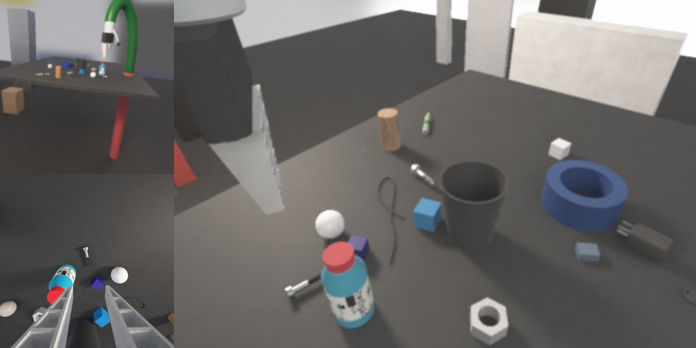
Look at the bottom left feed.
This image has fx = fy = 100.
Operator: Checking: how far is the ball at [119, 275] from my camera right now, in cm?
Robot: 22.4 cm
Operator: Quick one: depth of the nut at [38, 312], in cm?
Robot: 27.7 cm
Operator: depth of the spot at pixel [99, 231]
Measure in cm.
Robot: 23.0 cm
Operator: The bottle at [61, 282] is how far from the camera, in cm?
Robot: 18.1 cm
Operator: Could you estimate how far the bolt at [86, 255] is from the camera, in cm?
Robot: 23.6 cm
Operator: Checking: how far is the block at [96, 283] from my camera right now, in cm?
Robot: 24.6 cm
